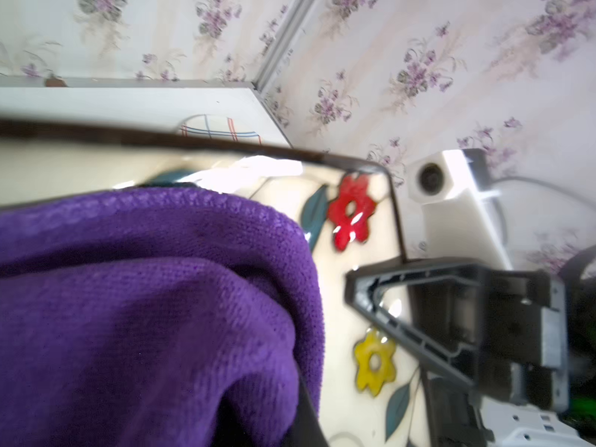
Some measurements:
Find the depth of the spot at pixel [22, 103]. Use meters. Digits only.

0.321

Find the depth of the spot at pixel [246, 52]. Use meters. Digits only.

0.657

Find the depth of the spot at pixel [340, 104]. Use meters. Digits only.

0.688

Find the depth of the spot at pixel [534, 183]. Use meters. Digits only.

0.546

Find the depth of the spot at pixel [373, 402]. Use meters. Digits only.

0.141

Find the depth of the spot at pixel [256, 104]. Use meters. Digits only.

0.686

